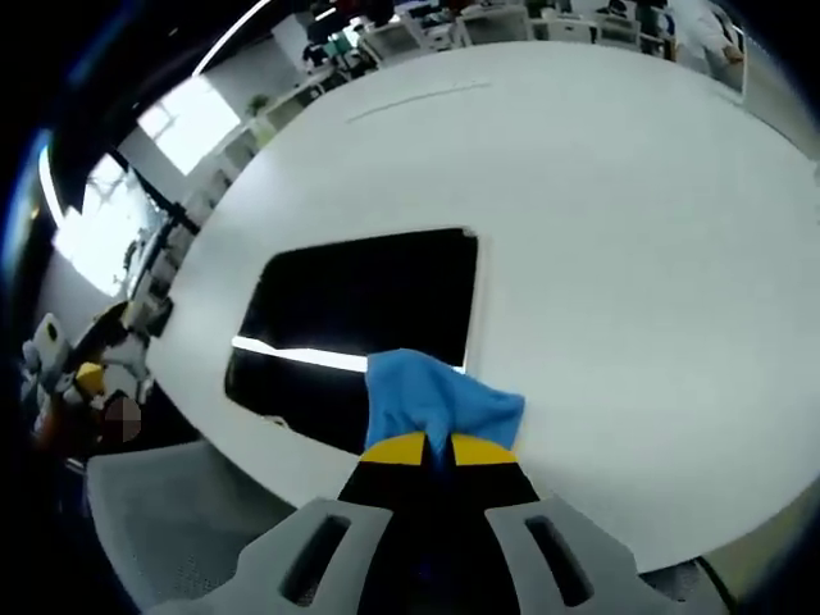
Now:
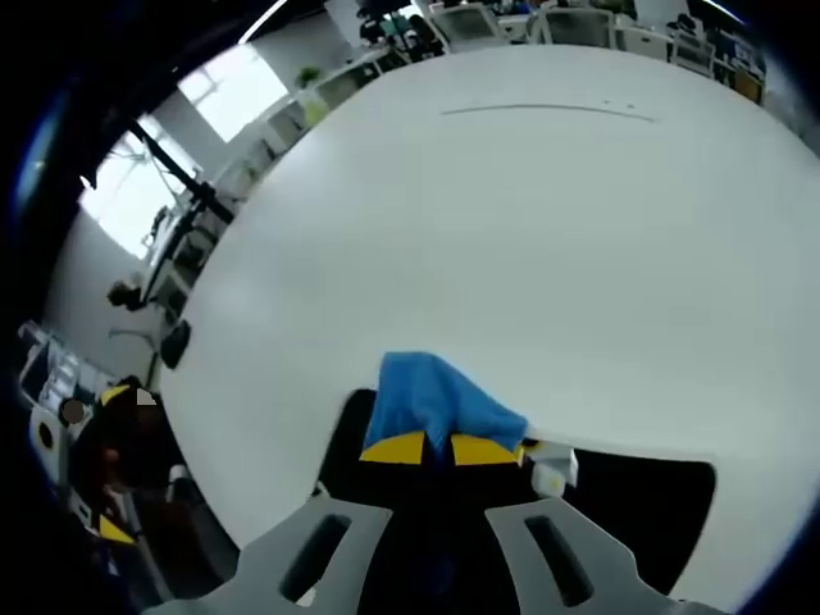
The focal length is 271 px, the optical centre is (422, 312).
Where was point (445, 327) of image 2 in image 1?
[316, 217]
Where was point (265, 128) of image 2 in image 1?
[221, 159]
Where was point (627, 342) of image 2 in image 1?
[406, 191]
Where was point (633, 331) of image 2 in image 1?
[411, 185]
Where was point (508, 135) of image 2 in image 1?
[376, 123]
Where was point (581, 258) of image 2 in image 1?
[389, 167]
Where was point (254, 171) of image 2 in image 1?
[213, 201]
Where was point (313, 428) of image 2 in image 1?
[248, 292]
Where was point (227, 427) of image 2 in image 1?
[198, 333]
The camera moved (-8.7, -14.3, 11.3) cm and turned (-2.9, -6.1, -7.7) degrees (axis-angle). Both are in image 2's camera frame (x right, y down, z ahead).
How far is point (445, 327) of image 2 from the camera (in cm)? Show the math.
In image 1: (316, 217)
Lens distortion: too large to triangulate
Estimated depth ≈ 16.6 cm
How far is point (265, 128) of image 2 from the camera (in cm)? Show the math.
In image 1: (221, 159)
Lens distortion: too large to triangulate
Estimated depth ≈ 309.7 cm
